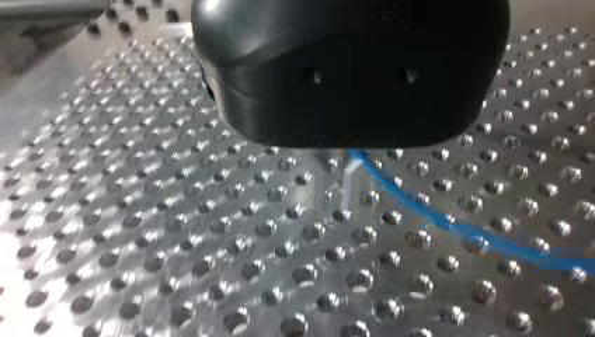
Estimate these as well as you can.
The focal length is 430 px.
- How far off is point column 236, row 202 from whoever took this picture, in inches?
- It's about 7.4 in away.
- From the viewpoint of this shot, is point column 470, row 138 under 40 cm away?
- yes
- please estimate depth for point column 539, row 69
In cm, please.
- The depth is 23.4 cm.
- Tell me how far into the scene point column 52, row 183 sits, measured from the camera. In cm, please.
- Somewhere near 21.4 cm.
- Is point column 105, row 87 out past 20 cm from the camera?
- yes
